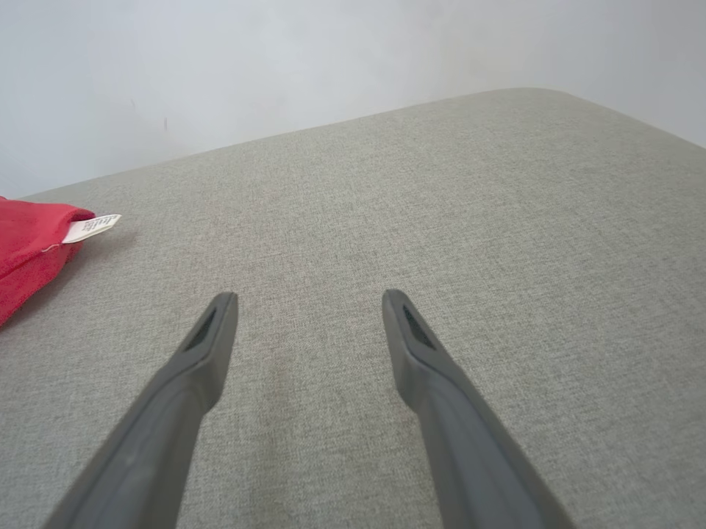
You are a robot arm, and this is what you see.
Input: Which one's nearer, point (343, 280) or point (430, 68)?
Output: point (343, 280)
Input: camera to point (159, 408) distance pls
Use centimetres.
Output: 6.5 cm
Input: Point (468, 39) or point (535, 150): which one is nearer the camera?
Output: point (535, 150)
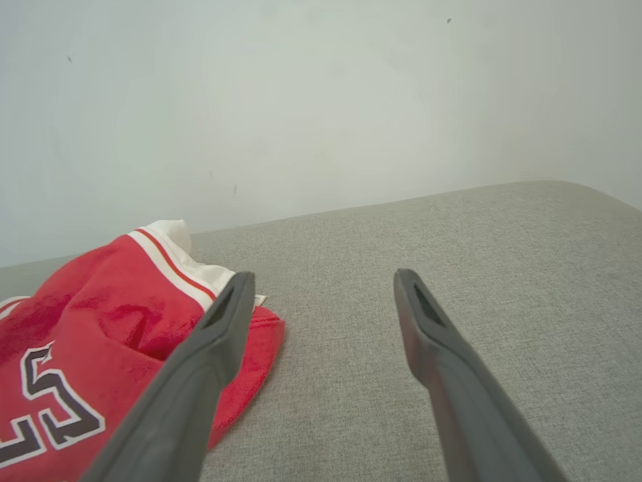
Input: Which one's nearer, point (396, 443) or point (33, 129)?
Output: point (396, 443)
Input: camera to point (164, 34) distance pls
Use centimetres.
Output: 53.3 cm
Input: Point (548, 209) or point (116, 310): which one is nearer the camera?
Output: point (116, 310)
